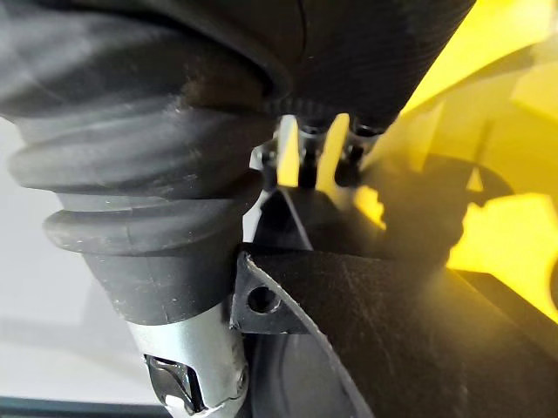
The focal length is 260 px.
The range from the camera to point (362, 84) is 74 mm.
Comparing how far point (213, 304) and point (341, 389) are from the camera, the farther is point (341, 389).
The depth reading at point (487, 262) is 107 mm.
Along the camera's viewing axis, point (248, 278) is 72 mm out.
